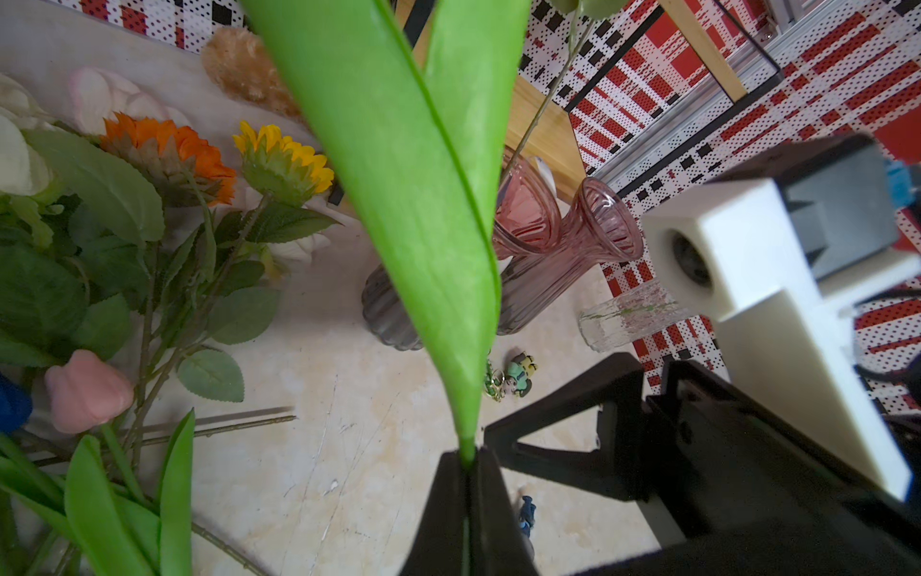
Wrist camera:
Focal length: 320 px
> Is the yellow sunflower at <286, 171>'s width bigger than 40 mm? True or false?
true
> The pink tulip is how far from the camera (mm)?
That's 193 mm.
> What's the range from the camera to the yellow sunflower at <286, 171> (mm)?
Around 292 mm.
